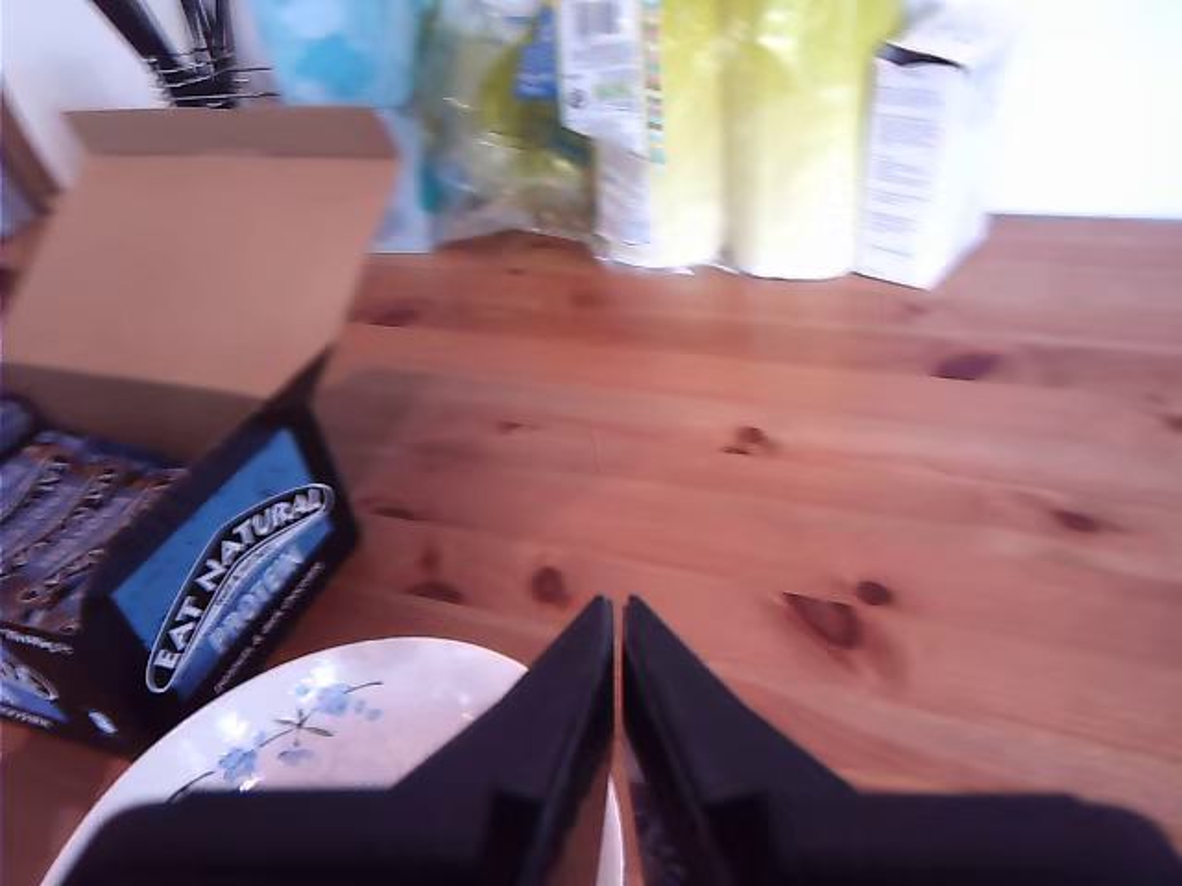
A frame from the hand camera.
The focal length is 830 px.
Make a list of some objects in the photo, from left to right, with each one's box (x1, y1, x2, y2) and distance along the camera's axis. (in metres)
- black cardboard snack box: [0, 107, 393, 753]; 0.437 m
- white floral plate: [42, 639, 624, 886]; 0.337 m
- clear plastic bag: [417, 0, 595, 242]; 0.674 m
- yellow paper towel roll: [597, 0, 730, 268]; 0.613 m
- yellow paper towel roll: [722, 0, 901, 279]; 0.521 m
- white carton: [857, 6, 1012, 290]; 0.509 m

